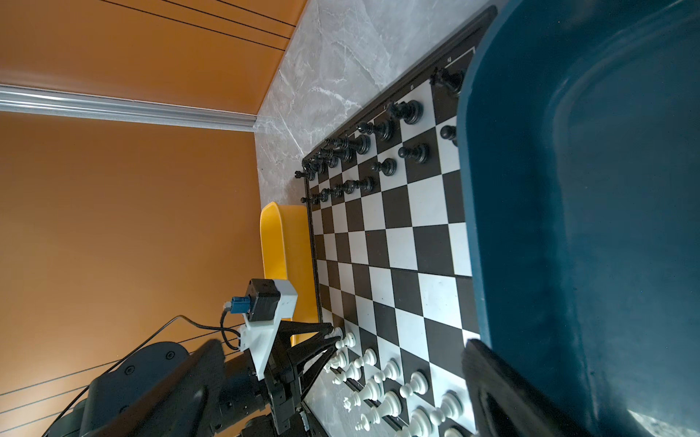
Question: Of the point at <100, 380> and the dark blue tray at pixel <587, 227>, which sits deeper in the scene?
Answer: The point at <100, 380>, I'd say.

Question: how far away is the point at <144, 107> from the dark blue tray at pixel <587, 227>
Answer: It's about 93.9 cm.

Question: The point at <446, 286> further away than the point at <397, 64>? Write 1 for yes and 0 for no.
Answer: 0

Question: Which is at a greater distance from the camera, the point at <192, 337> or the point at <266, 48>?
Answer: It's the point at <192, 337>.

Question: Has the point at <144, 107> got more than 150 cm of space between it and the camera? Write 1 for yes and 0 for no.
Answer: 0

